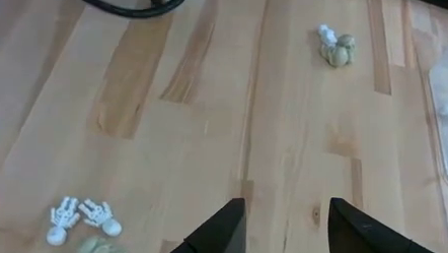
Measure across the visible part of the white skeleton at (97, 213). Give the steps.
True span ≈ 3.7 cm
Opposite edges: (84, 200), (118, 234)
Span in pixels = √((118 - 84)² + (234 - 200)²) = 48 px
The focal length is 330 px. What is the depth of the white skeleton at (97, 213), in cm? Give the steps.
Distance = focal length · true span / span in pixels = 330 · 3.7 / 48 = 25.4 cm
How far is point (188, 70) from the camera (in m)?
0.33
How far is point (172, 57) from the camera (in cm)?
33.6
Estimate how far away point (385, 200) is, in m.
0.33
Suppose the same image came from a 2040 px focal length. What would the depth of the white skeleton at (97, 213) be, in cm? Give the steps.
Distance = focal length · true span / span in pixels = 2040 · 3.7 / 48 = 157.2 cm
